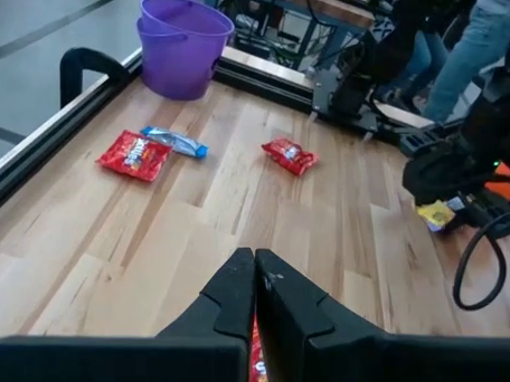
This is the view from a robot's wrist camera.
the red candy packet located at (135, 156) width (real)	0.068 m
